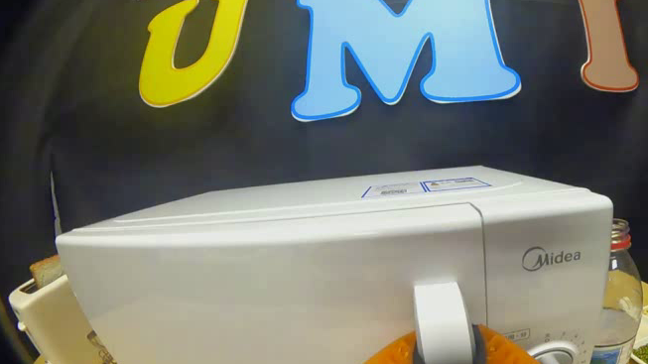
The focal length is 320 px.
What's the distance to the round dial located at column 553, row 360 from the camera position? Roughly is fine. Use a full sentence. From where the picture was taken, the round dial located at column 553, row 360 is about 0.11 metres away.
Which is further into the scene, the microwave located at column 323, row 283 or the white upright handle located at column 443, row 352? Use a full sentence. As for the microwave located at column 323, row 283 and the white upright handle located at column 443, row 352, the farther away is the microwave.
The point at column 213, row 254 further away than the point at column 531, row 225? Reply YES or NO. YES
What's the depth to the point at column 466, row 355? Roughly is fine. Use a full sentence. Relative to the camera, the point at column 466, row 355 sits at a depth of 0.10 metres.
